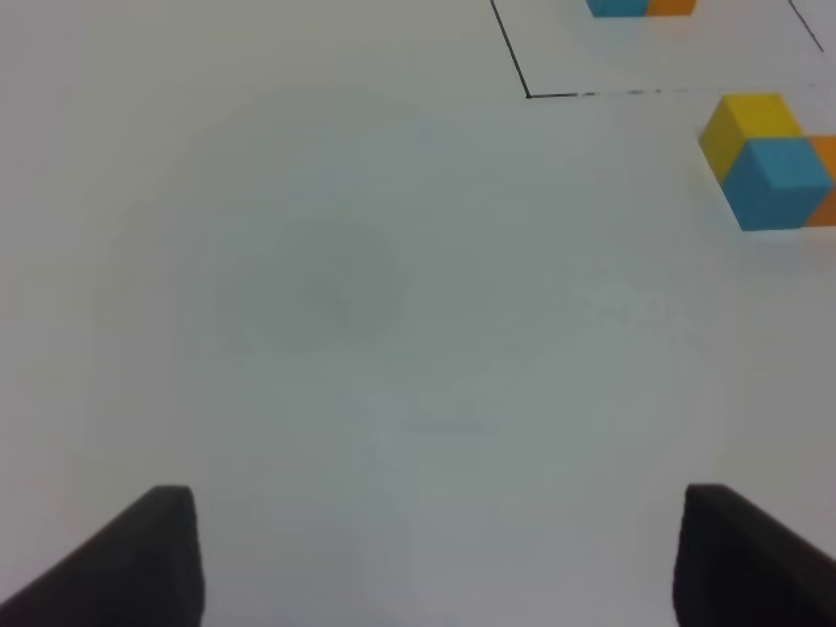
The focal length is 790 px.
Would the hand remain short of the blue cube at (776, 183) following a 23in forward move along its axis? nope
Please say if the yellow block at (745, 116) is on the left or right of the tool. right
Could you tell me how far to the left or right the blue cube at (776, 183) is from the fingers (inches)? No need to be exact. right 8in
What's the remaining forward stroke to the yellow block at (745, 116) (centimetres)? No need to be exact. 39cm
